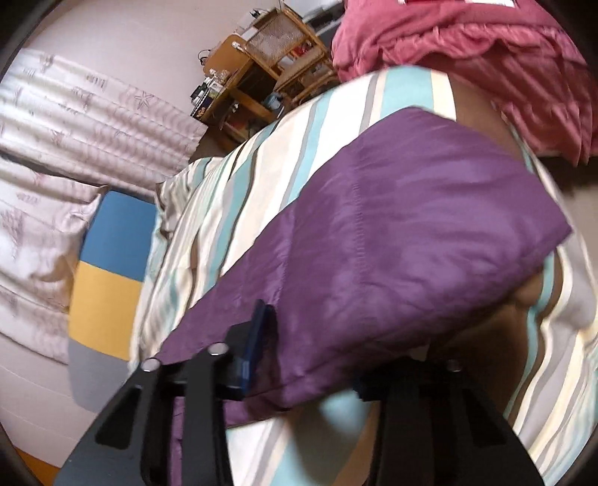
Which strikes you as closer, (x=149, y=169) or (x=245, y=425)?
(x=245, y=425)

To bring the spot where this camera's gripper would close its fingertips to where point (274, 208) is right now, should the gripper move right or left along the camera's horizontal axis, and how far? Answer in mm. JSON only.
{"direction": "left", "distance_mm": 26}

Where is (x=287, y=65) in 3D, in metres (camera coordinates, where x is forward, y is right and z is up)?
(1.244, -0.078, 1.331)

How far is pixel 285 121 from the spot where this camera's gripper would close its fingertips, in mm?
265

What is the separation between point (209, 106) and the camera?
120.8 cm

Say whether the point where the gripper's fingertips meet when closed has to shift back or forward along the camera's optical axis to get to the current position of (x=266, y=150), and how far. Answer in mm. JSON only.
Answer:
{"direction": "forward", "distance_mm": 159}

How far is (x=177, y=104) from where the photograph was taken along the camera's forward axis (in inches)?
52.33

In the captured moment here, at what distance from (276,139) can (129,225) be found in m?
1.07

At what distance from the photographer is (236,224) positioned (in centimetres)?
27.8

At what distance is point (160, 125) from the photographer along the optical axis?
3.582 feet

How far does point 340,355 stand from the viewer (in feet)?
0.25

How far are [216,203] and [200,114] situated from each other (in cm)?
135.6

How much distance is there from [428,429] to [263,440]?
158 mm

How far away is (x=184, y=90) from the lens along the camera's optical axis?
1355mm

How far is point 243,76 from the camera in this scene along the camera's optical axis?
50.59 inches

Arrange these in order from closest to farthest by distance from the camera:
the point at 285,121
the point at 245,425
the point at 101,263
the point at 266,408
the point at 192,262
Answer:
the point at 266,408
the point at 245,425
the point at 285,121
the point at 192,262
the point at 101,263

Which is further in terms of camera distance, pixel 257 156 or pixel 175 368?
pixel 257 156

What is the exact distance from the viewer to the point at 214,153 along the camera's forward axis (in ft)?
4.86

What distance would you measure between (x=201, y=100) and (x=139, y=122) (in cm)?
44.5

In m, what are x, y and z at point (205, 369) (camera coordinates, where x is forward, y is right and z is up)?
(0.067, -0.032, -0.040)

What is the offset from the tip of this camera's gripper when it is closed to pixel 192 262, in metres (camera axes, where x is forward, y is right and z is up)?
(0.219, -0.174, 0.020)

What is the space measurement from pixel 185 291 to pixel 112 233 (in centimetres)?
96.0

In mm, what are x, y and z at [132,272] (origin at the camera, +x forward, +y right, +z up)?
(923, -821, -101)

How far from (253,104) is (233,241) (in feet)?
4.51

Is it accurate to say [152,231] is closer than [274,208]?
No

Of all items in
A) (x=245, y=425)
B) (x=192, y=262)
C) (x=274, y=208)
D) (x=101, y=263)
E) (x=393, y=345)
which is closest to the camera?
(x=393, y=345)

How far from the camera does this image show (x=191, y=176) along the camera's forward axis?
0.74m
